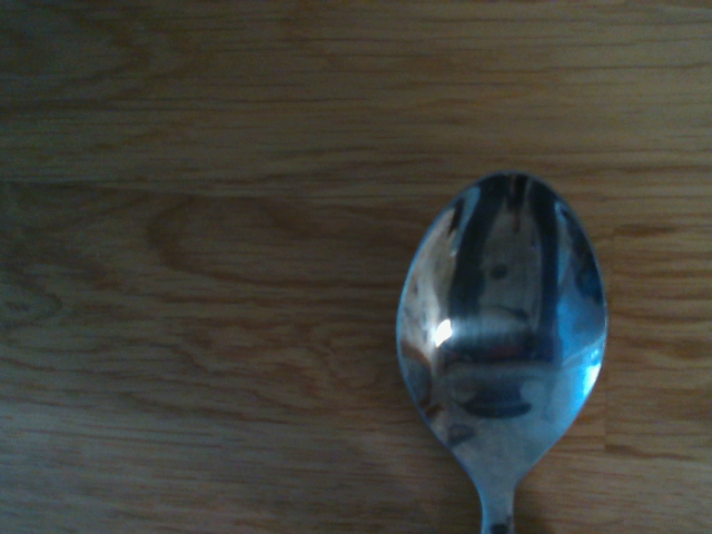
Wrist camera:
> Which one's nearer, the spot at pixel 605,257 or the spot at pixel 433,235? Use a full sentence.
Of the spot at pixel 433,235 and the spot at pixel 605,257, the one nearer the lens is the spot at pixel 433,235.
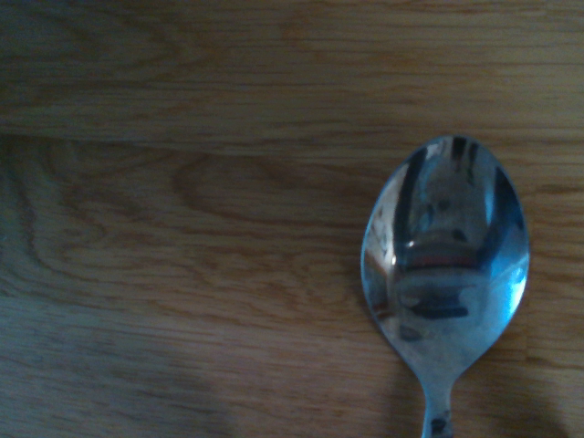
> Which one's nearer, the spot at pixel 16,402 or the spot at pixel 411,280? Use a full sentence.
Of the spot at pixel 411,280 and the spot at pixel 16,402, the one nearer the lens is the spot at pixel 411,280.
